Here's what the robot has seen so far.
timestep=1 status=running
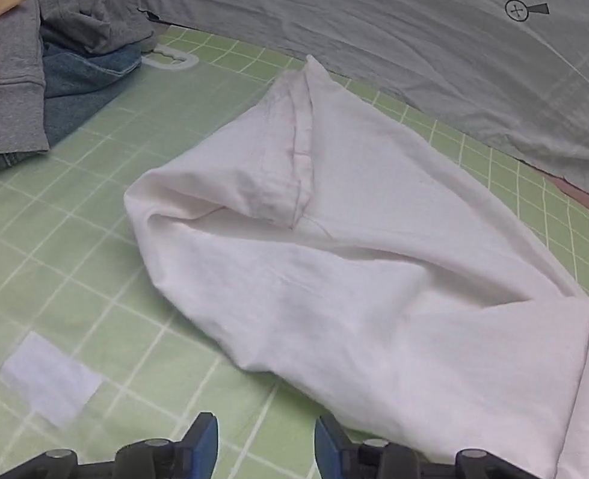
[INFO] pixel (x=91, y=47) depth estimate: 440 mm
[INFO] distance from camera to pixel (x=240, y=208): 295 mm
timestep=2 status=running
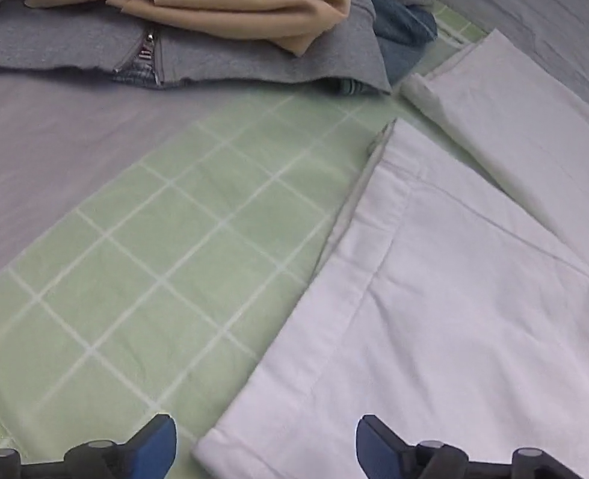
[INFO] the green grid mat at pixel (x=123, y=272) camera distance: 201 mm
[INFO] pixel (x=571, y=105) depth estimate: 501 mm
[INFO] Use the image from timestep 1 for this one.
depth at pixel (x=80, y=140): 365 mm
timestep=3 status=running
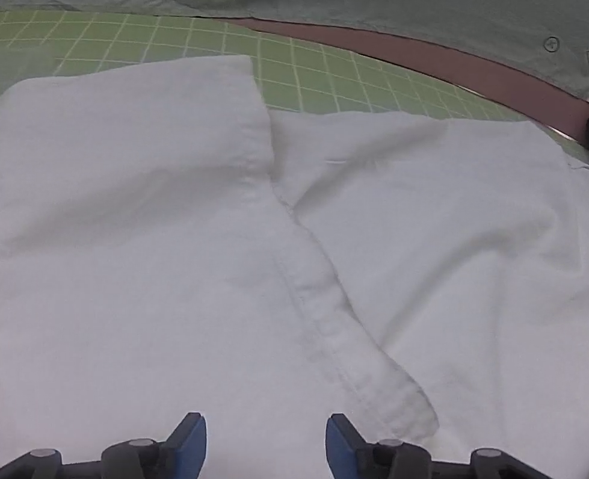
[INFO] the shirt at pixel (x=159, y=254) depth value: 217 mm
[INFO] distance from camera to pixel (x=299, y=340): 211 mm
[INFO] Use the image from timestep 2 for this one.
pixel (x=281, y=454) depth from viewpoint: 166 mm
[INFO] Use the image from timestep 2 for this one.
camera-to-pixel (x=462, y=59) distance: 439 mm
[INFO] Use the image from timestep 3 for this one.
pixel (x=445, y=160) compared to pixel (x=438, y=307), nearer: pixel (x=438, y=307)
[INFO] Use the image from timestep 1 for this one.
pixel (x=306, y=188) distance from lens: 345 mm
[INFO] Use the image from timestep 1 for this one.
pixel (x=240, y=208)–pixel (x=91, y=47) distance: 313 mm
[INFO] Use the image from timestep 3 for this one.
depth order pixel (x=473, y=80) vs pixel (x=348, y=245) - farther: pixel (x=473, y=80)
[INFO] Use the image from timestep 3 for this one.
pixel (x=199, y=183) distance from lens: 241 mm
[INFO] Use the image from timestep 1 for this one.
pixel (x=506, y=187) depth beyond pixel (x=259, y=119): 90 mm
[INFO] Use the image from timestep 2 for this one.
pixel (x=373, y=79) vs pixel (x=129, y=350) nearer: pixel (x=129, y=350)
